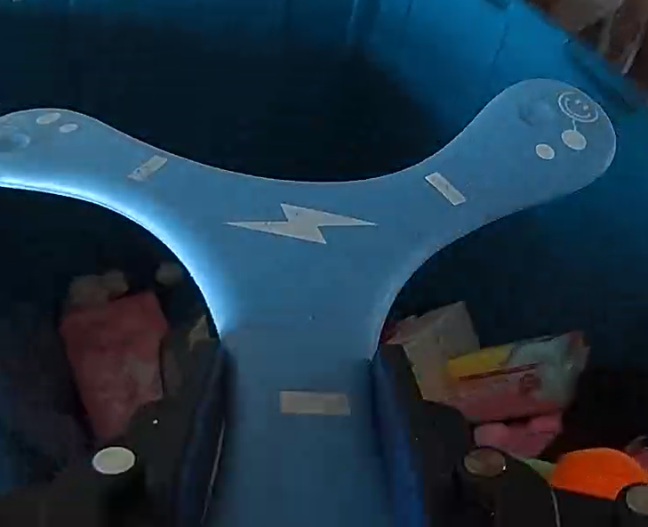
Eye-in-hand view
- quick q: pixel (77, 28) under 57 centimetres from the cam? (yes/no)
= Yes
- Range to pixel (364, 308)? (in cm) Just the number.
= 13.2
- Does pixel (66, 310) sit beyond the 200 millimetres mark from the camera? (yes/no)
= Yes
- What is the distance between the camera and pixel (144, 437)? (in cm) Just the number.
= 8.7
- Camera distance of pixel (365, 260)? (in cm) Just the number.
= 14.2
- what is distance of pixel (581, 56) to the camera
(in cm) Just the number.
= 28.4
